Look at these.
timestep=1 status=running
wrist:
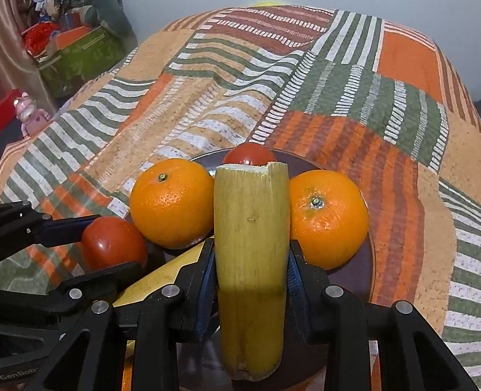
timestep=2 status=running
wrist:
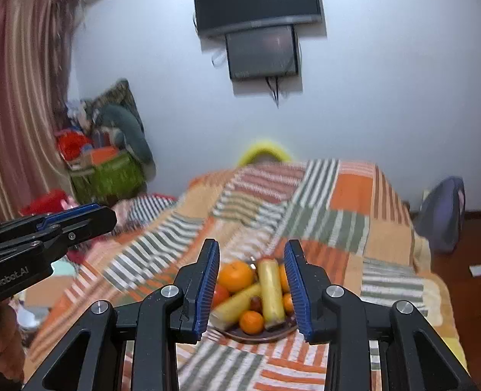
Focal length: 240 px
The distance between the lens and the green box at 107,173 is 1.423 m.
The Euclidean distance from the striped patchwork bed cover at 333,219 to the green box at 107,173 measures 1.447 m.
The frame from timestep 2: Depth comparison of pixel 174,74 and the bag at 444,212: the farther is pixel 174,74.
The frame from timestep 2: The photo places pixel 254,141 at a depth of 1.446 m.
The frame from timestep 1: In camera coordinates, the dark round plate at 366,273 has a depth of 0.127 m.
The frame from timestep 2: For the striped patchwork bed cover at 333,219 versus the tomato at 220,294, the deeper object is the striped patchwork bed cover.
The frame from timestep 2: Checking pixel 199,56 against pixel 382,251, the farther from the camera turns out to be pixel 199,56.
